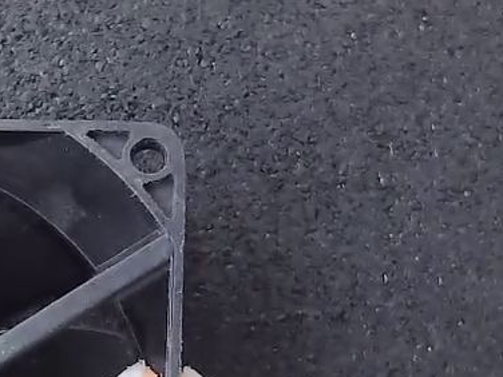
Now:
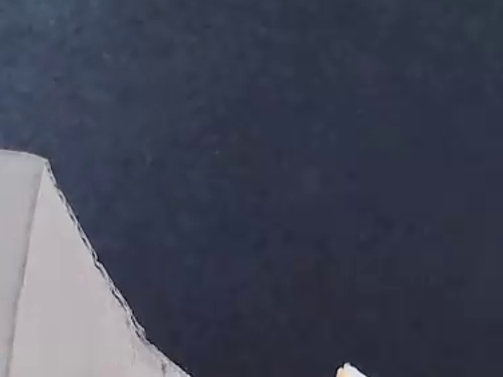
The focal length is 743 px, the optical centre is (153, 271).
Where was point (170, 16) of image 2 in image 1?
out of view
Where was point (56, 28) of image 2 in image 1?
out of view
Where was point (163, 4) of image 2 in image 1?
out of view
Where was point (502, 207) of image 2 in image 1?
out of view
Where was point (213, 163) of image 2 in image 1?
out of view
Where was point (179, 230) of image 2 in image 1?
out of view
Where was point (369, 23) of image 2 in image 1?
out of view
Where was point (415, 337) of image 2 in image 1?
out of view
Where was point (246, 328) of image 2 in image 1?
out of view
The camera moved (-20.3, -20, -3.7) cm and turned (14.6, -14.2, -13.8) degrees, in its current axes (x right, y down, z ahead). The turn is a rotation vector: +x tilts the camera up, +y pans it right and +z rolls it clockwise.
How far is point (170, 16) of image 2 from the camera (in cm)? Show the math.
Match in image 1: out of view, so can't triangulate
Depth ≈ 36.7 cm
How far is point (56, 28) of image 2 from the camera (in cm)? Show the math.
Match in image 1: out of view, so can't triangulate
Depth ≈ 37.5 cm
